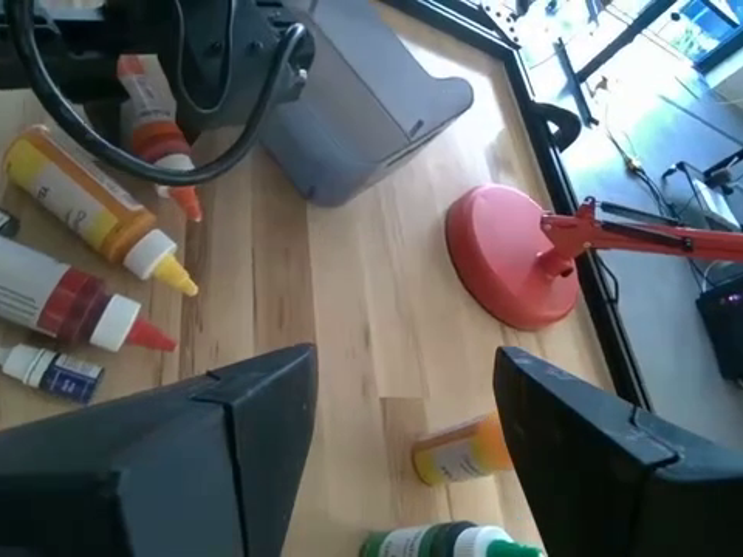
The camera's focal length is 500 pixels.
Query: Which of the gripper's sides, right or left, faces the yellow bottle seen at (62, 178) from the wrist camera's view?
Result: left
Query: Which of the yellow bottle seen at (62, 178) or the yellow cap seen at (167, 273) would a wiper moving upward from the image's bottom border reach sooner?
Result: the yellow cap
